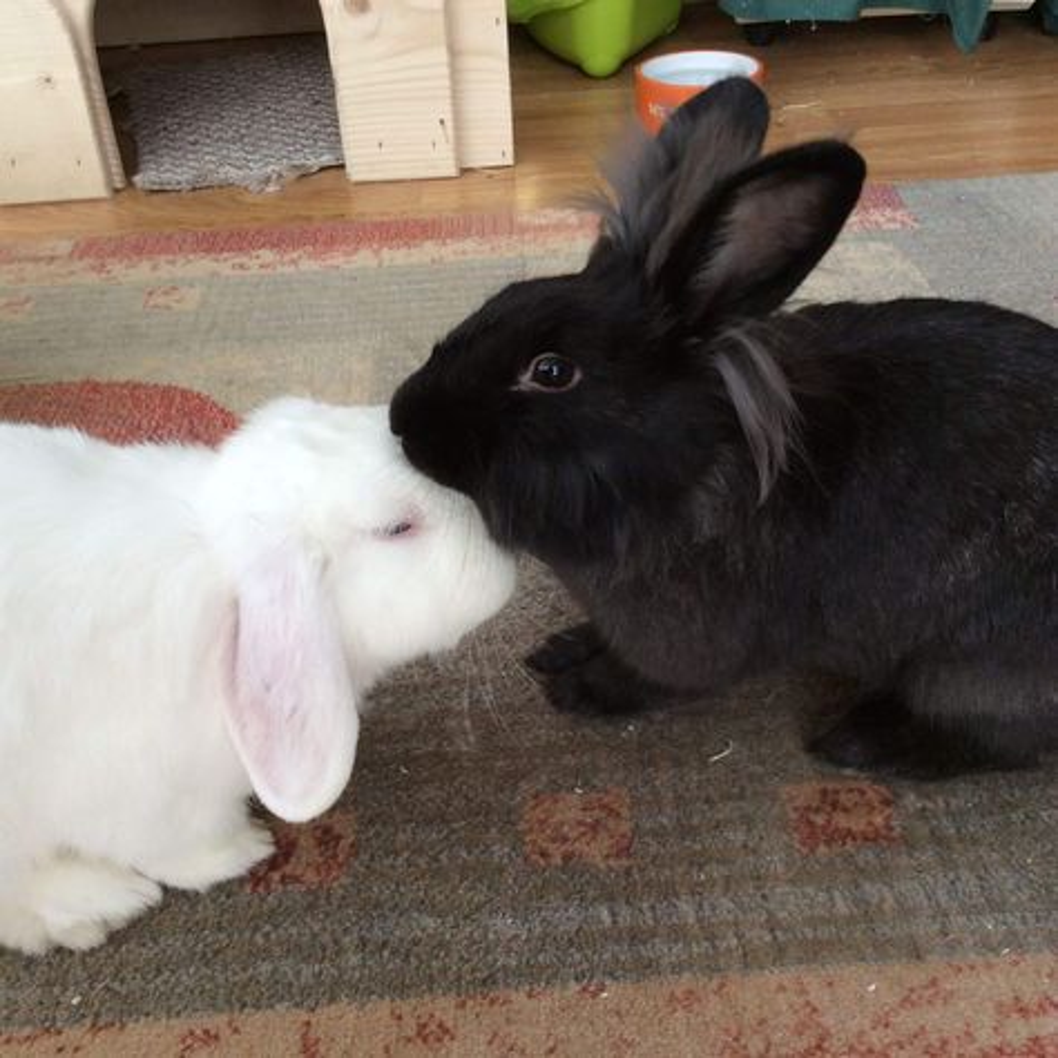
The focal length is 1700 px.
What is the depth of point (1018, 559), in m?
0.772
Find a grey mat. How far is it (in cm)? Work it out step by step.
Location: (233, 117)
Edges: (128, 130), (333, 103)
Size in the image = √((333 - 128)² + (130 - 103)²) = 207 px
Physical size ≈ 19.0 cm
Distance = focal length · physical size / size in the image = 1700 · 19.0 / 207 = 156.0 cm
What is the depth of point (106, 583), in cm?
71.4
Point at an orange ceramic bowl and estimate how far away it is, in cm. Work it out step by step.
Location: (686, 81)
Edges: (637, 99), (751, 56)
Size in the image = √((751 - 637)² + (99 - 56)²) = 122 px
Physical size ≈ 10.2 cm
Distance = focal length · physical size / size in the image = 1700 · 10.2 / 122 = 142.1 cm
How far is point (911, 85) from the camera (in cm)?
164.6
